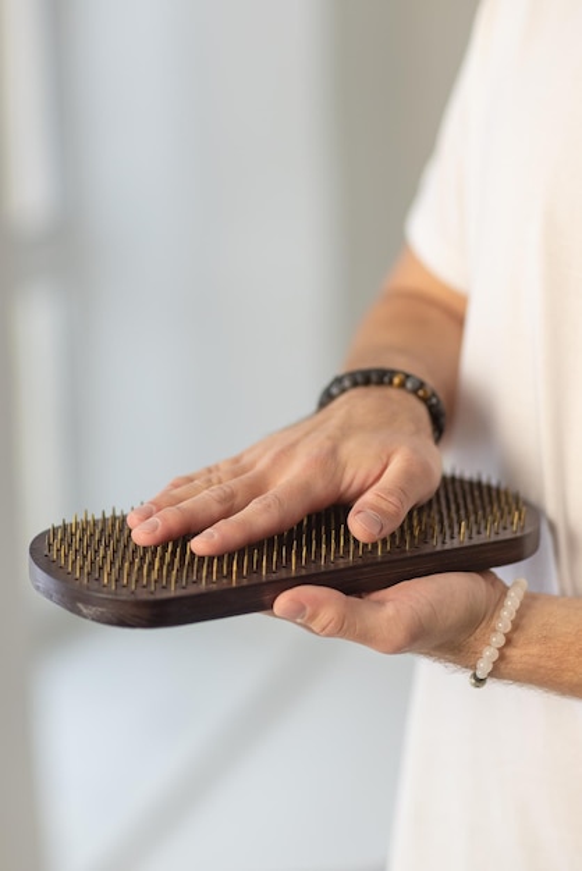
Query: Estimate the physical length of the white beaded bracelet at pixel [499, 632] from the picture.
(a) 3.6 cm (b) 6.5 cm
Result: b
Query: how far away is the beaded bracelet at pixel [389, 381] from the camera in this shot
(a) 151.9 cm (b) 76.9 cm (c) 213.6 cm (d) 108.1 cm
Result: d
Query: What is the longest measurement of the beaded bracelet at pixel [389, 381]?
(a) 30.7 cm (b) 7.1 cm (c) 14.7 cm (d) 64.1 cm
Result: b
